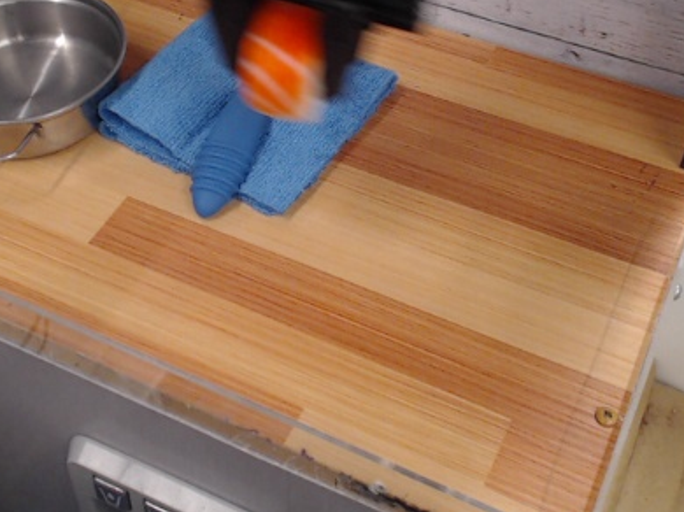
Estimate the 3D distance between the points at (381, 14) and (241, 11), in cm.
5.4
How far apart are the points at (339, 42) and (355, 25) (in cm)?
1.1
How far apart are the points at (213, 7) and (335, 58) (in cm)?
5.1
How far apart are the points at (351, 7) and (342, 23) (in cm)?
0.9
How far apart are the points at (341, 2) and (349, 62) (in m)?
0.029
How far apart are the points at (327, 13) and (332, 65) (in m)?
0.026
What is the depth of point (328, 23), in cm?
39.1
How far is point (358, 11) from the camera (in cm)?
38.4
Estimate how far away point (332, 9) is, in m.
0.386
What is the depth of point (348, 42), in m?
0.394
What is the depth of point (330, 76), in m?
0.411
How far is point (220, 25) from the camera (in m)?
0.411
